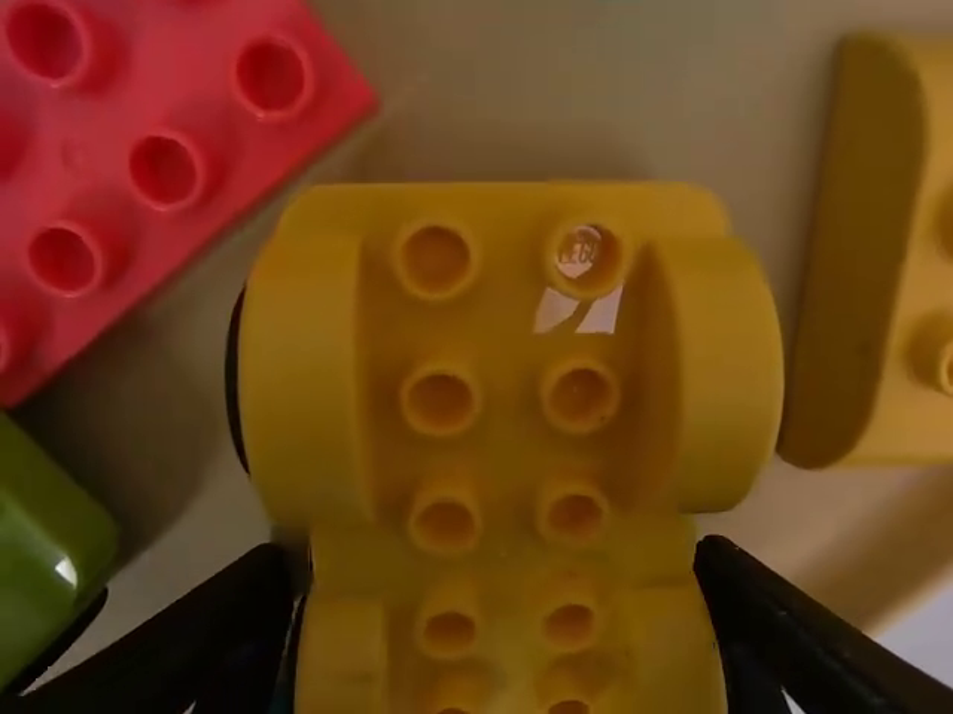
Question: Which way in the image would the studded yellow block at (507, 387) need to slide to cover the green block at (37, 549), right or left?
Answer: left

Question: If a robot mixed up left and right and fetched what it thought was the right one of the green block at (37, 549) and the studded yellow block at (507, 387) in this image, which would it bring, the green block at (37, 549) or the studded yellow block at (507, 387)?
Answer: the green block

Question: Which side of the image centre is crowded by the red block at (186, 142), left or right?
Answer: left

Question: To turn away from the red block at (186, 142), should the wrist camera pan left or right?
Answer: right

